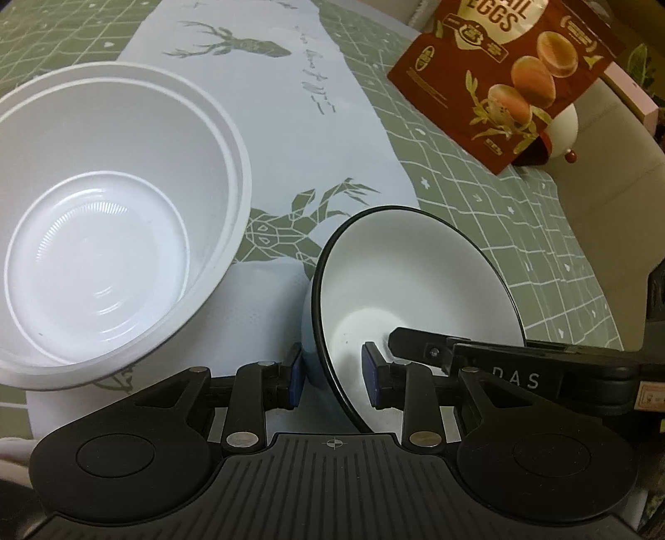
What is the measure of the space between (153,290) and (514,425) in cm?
16.9

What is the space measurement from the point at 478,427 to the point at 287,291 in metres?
0.14

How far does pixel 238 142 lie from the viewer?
0.387 ft

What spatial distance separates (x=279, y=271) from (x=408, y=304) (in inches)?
3.34

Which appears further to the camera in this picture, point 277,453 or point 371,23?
point 371,23

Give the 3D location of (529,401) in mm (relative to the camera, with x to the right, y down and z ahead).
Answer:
(54, 35, 67)

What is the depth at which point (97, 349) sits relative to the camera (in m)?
0.12

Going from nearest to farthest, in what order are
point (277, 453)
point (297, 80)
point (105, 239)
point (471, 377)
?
point (277, 453) → point (471, 377) → point (105, 239) → point (297, 80)

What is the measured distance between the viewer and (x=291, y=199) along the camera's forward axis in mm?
218

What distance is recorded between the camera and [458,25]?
0.33 m

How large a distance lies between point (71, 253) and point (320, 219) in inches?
6.65

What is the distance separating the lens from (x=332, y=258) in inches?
6.23

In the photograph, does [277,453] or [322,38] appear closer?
[277,453]

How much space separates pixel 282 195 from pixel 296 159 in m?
0.04

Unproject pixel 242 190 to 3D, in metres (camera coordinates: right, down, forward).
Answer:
(-0.035, -0.032, 0.113)

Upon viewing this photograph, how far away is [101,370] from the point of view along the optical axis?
0.06 metres

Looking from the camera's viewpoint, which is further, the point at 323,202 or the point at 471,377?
the point at 323,202

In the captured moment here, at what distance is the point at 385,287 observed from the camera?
0.631 ft

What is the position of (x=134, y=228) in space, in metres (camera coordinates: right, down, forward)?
(-0.117, -0.027, 0.156)

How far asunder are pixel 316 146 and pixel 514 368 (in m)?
0.23

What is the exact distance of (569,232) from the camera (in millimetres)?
540

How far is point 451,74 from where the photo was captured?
0.37 meters

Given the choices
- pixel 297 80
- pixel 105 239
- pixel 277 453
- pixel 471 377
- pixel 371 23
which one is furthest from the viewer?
pixel 371 23
